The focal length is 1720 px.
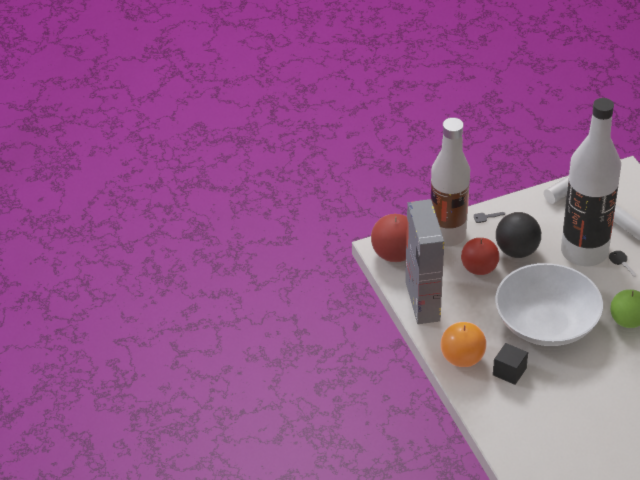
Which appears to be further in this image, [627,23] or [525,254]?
[627,23]

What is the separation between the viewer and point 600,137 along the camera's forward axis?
8.338ft

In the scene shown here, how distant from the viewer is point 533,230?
2.672 m

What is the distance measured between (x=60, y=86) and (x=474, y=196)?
101.5cm

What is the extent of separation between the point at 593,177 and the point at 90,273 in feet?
4.382

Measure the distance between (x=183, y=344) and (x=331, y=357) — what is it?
0.974ft

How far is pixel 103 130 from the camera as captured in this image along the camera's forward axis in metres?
3.877

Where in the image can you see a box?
(424,261)

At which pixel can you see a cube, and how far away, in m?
(510, 363), 2.510 m

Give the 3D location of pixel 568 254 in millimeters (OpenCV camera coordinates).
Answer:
(391, 23, 2702)

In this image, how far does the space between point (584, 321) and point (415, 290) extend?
261 millimetres

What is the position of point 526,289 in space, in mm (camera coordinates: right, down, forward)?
(318, 76, 2645)

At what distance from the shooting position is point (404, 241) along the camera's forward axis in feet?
8.748

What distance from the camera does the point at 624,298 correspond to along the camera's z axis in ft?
8.456

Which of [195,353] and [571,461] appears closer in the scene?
[571,461]

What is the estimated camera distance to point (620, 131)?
12.616 feet

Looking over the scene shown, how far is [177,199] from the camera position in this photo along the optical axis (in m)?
3.711

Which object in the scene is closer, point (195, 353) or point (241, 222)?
point (195, 353)

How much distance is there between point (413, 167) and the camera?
3.772 metres
